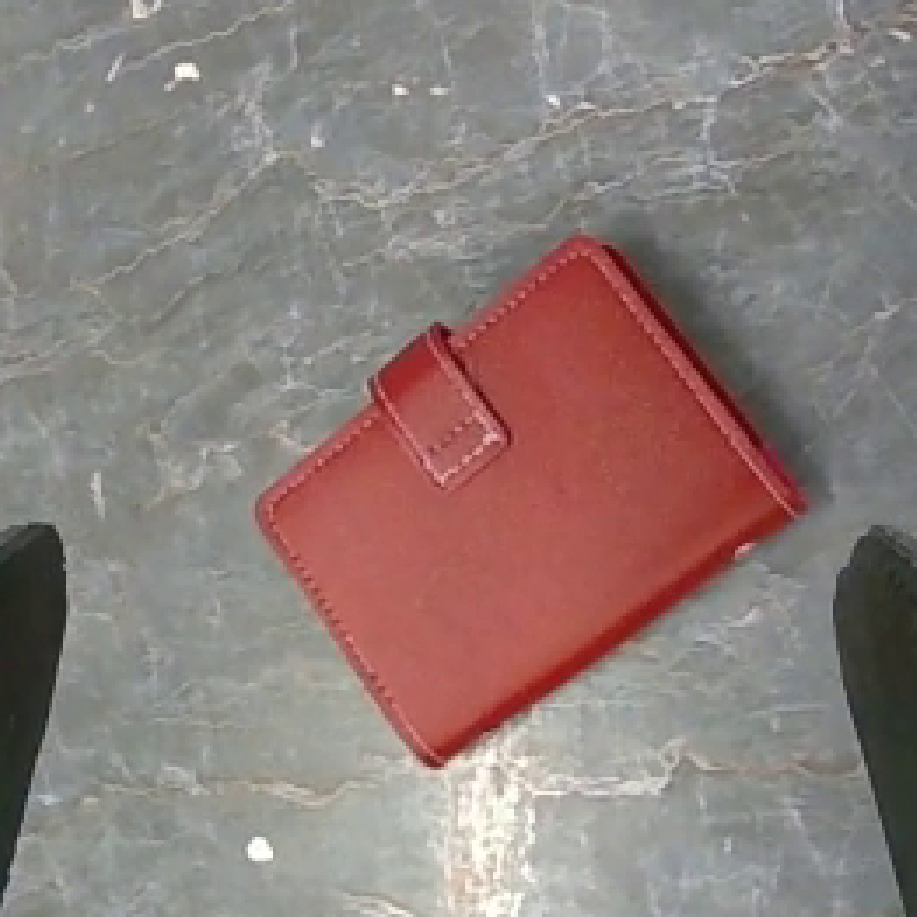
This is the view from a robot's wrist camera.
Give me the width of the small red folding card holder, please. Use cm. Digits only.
10.4
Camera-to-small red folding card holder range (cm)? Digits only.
30.1
